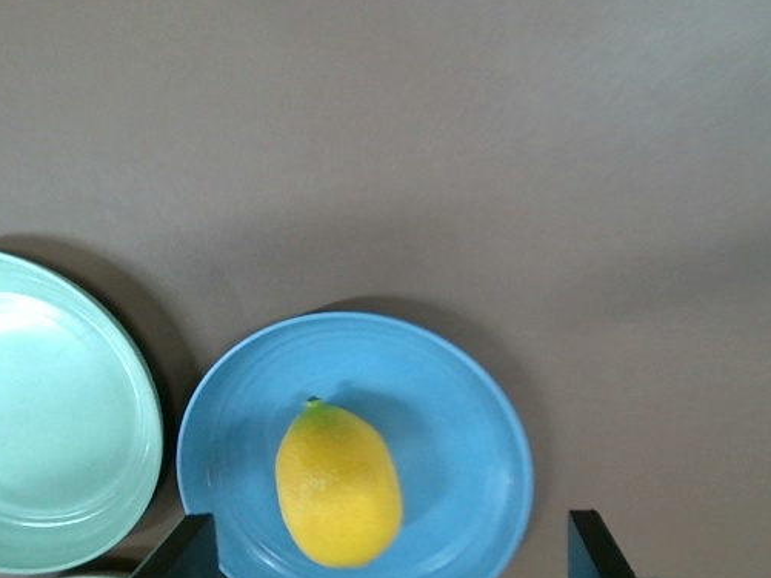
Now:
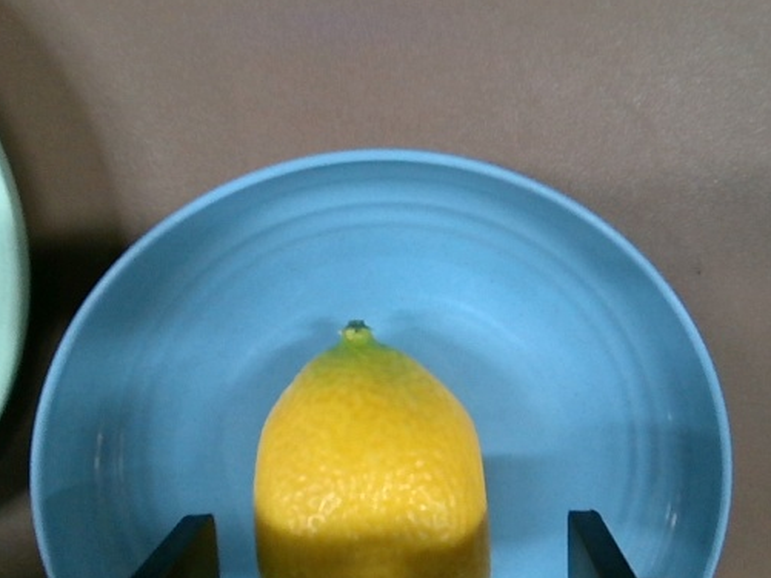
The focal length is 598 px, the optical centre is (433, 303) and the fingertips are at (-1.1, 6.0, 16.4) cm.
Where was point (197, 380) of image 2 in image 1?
[248, 432]
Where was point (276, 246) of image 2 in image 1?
[271, 360]
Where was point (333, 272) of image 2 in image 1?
[302, 368]
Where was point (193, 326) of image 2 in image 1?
[239, 407]
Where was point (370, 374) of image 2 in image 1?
[317, 424]
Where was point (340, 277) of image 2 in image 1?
[306, 370]
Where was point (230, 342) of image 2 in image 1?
[260, 411]
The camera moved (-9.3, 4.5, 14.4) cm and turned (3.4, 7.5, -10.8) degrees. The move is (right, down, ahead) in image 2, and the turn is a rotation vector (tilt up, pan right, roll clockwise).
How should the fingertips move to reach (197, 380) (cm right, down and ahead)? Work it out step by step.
Same point in image 1: (248, 432)
Lens distortion: small
With the camera's turn undone = (248, 432) rotated by (-3.4, -7.5, 10.8) degrees = (129, 430)
Parallax in x = 129 − 197 = -68 px
Pixels from centre = 129 − 433 = -304 px
Depth = (focal length × move right − pixels from centre × move ahead) ÷ parallax = (598 × (-9.3) − (-304) × 14.4) ÷ (-68) = (-5561.4 − (-4377.6)) ÷ (-68) = -1183.8 ÷ (-68) = 17.4 cm
Right of the camera = (x − centre x) × depth ÷ focal length = (197 − 433) × 17.4 ÷ 598 = -6.9 cm
Down from the camera = (y − centre y) × depth ÷ focal length = (380 − 303) × 17.4 ÷ 598 = 2.2 cm
Offset = (right, down, depth) − fingertips = (-6.9, 2.2, 17.4) − (-1.1, 6.0, 16.4) = (-5.8, -3.8, 1.0) cm
Between the fingers? no
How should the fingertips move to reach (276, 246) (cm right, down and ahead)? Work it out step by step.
Same point in image 1: (271, 360)
Lens distortion: small
With the camera's turn undone = (271, 360) rotated by (-3.4, -7.5, 10.8) degrees = (171, 359)
Parallax in y = 359 − 246 = 113 px
Pixels from centre = 359 − 303 = 56 px
Depth = (focal length × move down − pixels from centre × move ahead) ÷ parallax = (598 × 4.5 − 56 × 14.4) ÷ 113 = (2691 − 806.4) ÷ 113 = 1884.6 ÷ 113 = 16.7 cm
Right of the camera = (x − centre x) × depth ÷ focal length = (276 − 433) × 16.7 ÷ 598 = -4.4 cm
Down from the camera = (y − centre y) × depth ÷ focal length = (246 − 303) × 16.7 ÷ 598 = -1.6 cm
Offset = (right, down, depth) − fingertips = (-4.4, -1.6, 16.7) − (-1.1, 6.0, 16.4) = (-3.3, -7.6, 0.3) cm
Between the fingers? no
